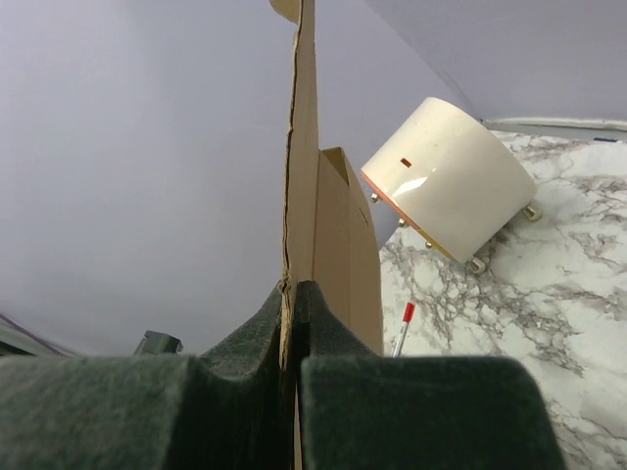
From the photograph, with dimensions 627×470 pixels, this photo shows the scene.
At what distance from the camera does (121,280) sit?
34.70 inches

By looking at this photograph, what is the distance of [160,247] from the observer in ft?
2.884

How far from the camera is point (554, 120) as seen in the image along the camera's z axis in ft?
2.419

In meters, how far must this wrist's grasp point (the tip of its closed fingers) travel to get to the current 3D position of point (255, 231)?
0.783

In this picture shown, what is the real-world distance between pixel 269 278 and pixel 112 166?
433 mm

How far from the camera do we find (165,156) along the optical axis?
0.822 meters

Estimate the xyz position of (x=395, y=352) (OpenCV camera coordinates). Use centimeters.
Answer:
(15.0, 21.8, 72.4)

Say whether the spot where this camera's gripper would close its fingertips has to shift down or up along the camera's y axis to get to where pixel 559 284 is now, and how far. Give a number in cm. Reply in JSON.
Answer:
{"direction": "down", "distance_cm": 5.0}

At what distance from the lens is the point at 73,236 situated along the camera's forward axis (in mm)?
830

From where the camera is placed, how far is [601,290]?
1.625 ft

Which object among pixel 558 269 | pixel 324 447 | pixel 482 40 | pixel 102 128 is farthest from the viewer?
pixel 102 128

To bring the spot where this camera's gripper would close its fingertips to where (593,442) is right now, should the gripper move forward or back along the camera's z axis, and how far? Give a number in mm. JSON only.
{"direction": "forward", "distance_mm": 267}

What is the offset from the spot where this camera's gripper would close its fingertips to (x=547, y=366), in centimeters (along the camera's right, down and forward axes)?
(30.9, 15.1, 34.7)

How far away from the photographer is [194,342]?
38.13 inches

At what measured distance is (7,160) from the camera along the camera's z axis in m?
0.758

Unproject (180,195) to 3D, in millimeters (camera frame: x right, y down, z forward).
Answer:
(-299, -92, 855)

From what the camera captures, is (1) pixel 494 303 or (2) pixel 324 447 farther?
(1) pixel 494 303

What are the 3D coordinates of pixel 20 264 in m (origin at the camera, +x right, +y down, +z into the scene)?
(-0.637, 0.060, 0.822)

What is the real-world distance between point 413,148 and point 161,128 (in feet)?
1.737

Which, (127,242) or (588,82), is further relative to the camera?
(127,242)

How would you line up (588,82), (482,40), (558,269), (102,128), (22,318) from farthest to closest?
(22,318) > (102,128) > (482,40) > (588,82) > (558,269)

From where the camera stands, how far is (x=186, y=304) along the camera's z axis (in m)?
0.934

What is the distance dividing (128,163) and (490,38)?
29.18 inches

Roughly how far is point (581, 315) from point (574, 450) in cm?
16.5

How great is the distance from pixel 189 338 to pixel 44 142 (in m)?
0.533

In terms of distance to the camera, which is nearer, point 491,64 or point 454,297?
point 454,297

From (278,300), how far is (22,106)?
2.874ft
